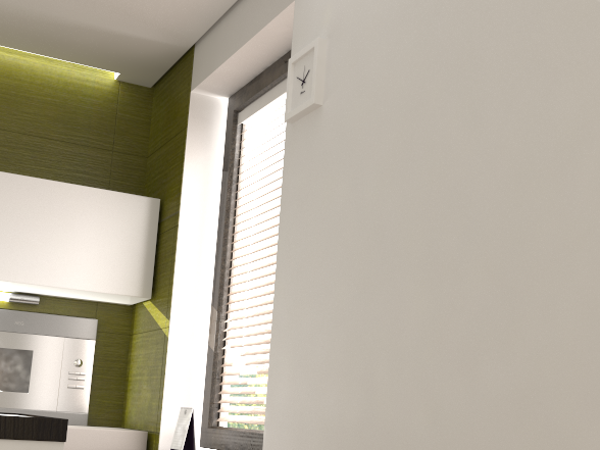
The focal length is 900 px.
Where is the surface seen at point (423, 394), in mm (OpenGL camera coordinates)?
(239, -326, -1722)

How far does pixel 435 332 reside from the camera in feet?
5.65

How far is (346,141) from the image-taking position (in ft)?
7.18

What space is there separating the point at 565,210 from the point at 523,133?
19 cm

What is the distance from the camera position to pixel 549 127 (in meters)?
1.52

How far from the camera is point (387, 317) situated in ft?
6.20

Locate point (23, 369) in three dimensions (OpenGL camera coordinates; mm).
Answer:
(-1170, -616, -3845)

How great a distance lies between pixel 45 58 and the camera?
4127 mm

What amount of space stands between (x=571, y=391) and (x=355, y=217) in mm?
823

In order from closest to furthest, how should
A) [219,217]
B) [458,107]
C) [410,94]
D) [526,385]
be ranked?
1. [526,385]
2. [458,107]
3. [410,94]
4. [219,217]

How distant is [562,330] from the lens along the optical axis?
1.41 metres

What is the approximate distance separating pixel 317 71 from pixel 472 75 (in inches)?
26.7

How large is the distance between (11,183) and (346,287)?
203 centimetres

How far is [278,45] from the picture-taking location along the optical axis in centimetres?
327

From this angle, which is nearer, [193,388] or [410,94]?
[410,94]

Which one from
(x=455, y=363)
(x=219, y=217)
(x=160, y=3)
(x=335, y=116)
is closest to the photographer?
(x=455, y=363)

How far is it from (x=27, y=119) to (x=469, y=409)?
118 inches

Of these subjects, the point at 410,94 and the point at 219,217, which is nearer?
the point at 410,94

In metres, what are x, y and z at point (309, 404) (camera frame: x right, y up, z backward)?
(0.02, -0.43, -2.15)

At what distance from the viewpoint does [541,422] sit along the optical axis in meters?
1.41

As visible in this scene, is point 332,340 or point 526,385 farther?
point 332,340

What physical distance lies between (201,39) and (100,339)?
54.3 inches

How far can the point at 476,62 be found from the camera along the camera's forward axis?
5.72 ft
